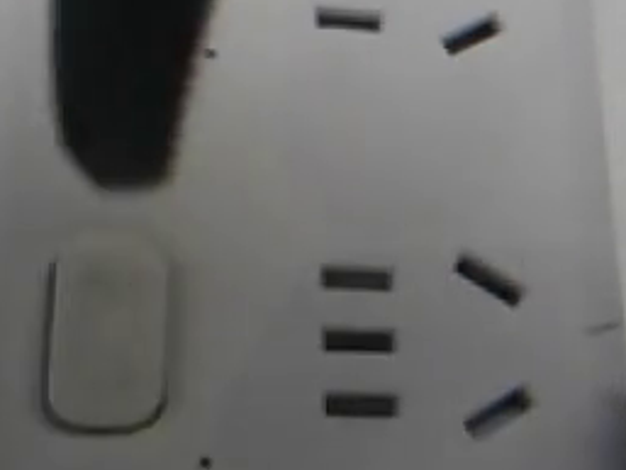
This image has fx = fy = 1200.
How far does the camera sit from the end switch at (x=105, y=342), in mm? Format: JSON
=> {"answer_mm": 116}
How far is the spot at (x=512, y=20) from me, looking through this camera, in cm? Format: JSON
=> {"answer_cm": 13.5}
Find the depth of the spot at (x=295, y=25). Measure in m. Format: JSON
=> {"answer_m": 0.129}
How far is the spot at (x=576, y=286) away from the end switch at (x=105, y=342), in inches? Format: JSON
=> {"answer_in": 2.0}
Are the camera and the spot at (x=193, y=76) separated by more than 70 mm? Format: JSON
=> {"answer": true}
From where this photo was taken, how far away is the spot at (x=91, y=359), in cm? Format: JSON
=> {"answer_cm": 11.6}
